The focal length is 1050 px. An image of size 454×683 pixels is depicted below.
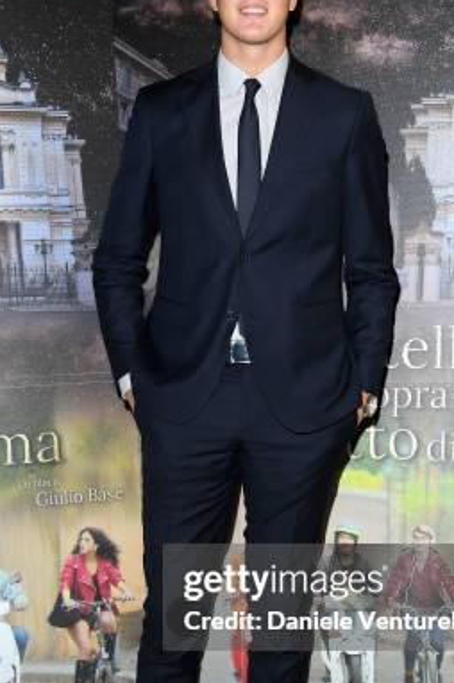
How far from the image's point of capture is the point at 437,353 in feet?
8.03

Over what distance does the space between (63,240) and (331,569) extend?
1.02m

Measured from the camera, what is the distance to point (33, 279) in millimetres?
2441

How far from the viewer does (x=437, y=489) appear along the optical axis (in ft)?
8.10

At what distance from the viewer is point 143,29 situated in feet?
8.21

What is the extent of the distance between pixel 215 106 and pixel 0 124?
511 mm

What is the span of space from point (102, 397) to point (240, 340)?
1.78 feet

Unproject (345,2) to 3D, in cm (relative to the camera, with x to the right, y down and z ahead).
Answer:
(27, -76, 241)

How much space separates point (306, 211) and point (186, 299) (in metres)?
0.30

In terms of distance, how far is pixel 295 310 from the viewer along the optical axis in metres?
2.13

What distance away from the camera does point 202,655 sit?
7.83 feet

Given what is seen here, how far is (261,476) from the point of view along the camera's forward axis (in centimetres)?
216

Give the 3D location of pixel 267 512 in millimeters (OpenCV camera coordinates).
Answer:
(85, 361, 2196)

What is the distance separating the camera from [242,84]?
2.25m

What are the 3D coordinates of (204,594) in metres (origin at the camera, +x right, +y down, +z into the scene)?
(-0.05, 0.58, 2.37)

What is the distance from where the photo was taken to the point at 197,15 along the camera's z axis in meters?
2.49

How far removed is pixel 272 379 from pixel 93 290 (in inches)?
21.2

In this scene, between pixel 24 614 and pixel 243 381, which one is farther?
pixel 24 614

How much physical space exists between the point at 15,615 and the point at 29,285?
0.80 meters
